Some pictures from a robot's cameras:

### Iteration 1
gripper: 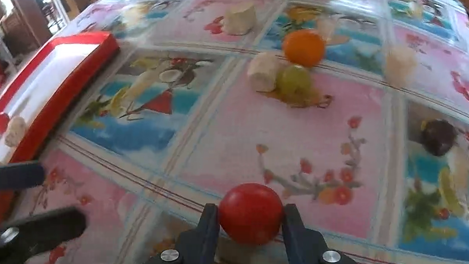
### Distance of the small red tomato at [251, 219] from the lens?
About 10.6 cm

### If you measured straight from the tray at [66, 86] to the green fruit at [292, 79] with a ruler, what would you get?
About 21.7 cm


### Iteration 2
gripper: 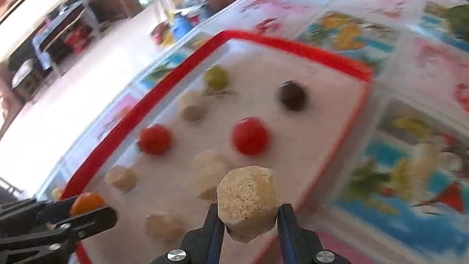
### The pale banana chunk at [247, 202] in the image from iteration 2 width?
About 2.8 cm

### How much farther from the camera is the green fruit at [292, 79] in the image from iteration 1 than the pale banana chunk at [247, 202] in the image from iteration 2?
5.6 cm

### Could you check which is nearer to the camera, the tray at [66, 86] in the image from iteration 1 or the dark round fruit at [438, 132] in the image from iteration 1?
The dark round fruit

